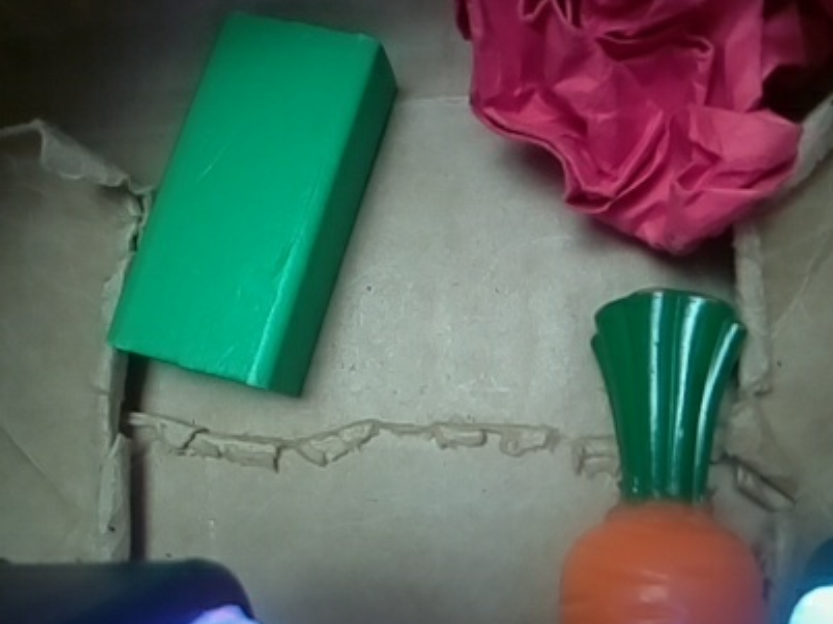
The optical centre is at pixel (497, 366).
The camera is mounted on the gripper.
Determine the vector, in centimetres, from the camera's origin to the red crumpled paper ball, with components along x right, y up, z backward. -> [2.6, 4.6, -9.2]
